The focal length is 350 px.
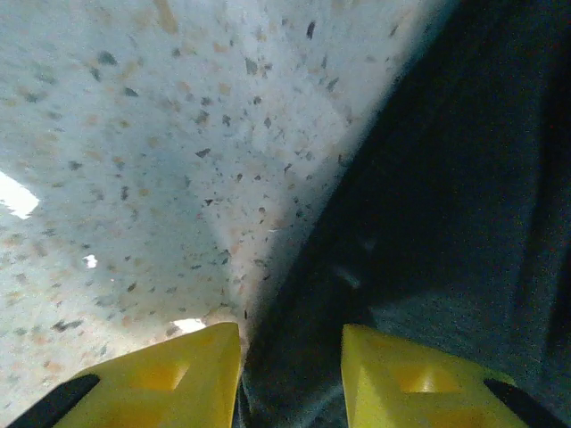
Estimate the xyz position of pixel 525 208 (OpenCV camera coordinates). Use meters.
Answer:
(0.075, -0.002, 0.108)

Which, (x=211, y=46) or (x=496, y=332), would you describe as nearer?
(x=211, y=46)

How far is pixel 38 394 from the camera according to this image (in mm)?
94

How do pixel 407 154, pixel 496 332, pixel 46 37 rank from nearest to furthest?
1. pixel 46 37
2. pixel 407 154
3. pixel 496 332

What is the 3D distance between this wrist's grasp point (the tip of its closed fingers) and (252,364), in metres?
0.022

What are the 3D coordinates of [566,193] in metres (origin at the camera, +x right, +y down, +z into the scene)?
(0.090, -0.007, 0.110)

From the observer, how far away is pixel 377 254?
0.328 feet

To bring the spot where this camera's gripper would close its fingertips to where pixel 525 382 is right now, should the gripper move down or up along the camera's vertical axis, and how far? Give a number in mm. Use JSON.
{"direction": "down", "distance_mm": 33}

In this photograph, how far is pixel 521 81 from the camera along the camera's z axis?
0.093 meters

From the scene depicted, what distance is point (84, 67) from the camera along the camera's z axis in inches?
2.69

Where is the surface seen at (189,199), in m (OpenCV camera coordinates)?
(-0.023, -0.003, 0.085)

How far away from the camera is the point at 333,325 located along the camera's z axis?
104 mm

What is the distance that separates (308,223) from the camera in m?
0.096

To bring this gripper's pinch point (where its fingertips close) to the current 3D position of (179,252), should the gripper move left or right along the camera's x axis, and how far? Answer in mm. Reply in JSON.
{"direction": "left", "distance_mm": 29}

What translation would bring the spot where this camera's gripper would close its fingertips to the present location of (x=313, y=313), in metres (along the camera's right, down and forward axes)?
(0.007, -0.005, 0.009)

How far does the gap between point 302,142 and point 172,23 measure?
0.125ft

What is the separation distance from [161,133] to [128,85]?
12mm

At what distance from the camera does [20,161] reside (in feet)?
0.235

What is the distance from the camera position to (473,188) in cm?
10.2

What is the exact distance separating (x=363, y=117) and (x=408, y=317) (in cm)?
6.4

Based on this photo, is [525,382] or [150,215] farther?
[525,382]

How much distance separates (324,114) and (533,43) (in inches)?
2.32

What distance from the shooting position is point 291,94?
0.082 meters

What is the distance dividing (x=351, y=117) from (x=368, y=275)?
1.78 inches

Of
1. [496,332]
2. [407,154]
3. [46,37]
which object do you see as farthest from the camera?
[496,332]

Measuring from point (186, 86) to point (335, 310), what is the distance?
7.2 centimetres

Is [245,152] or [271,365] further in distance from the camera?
[271,365]
